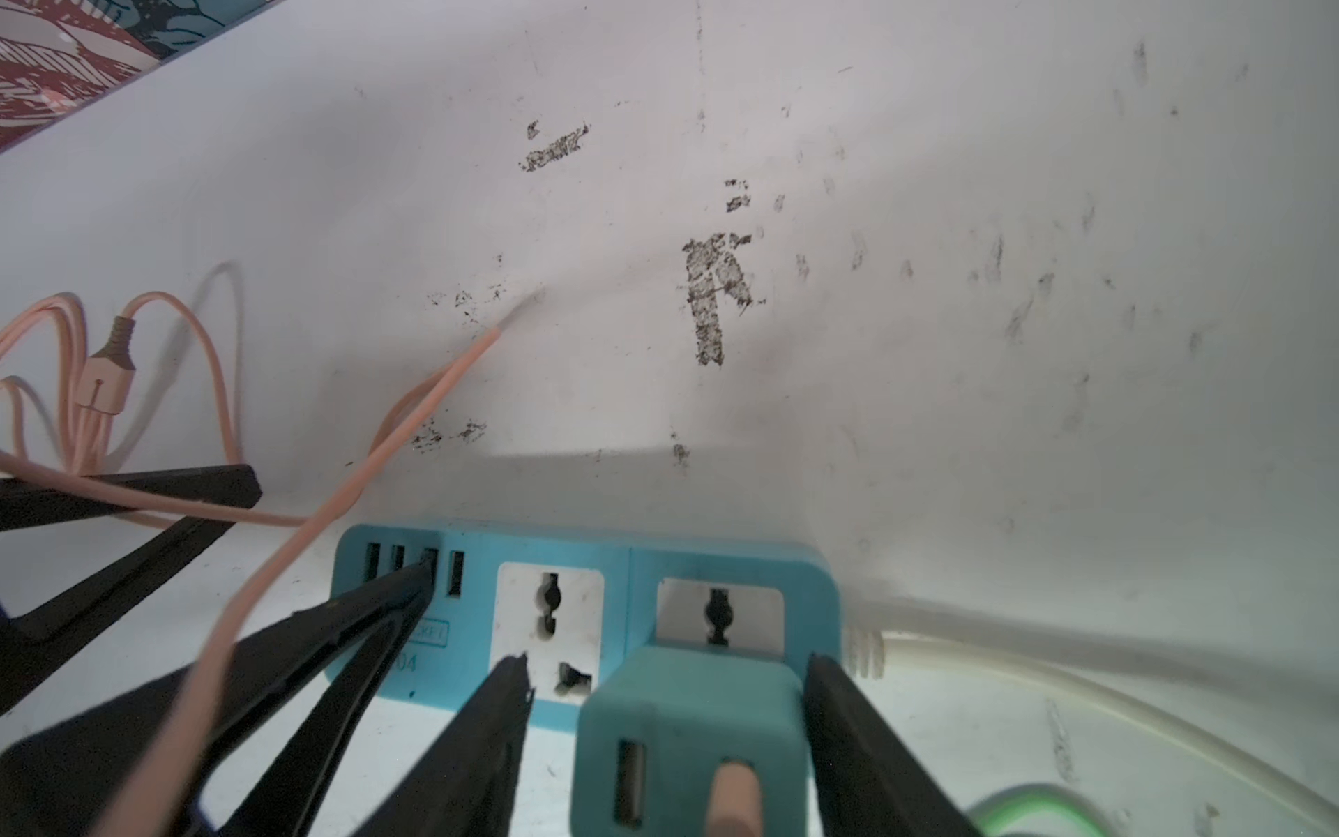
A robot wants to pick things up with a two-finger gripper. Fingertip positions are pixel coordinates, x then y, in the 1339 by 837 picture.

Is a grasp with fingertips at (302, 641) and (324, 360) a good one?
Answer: Yes

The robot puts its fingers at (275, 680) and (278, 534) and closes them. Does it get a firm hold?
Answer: Yes

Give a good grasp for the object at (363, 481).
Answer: [[269, 678], [287, 433]]

